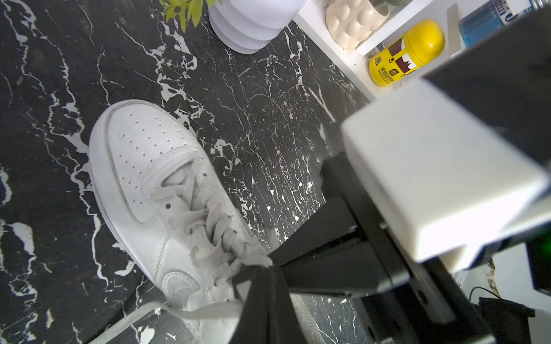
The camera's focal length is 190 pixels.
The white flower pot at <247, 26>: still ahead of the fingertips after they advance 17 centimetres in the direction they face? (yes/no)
yes

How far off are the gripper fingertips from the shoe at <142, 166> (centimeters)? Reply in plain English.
The gap is 12.6 centimetres.

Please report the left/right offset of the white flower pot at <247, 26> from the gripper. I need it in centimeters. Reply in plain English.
Should be 2.7 centimetres left.

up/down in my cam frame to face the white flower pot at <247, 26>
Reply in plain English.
Up, in the image.

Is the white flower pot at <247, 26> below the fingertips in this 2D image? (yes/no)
No.

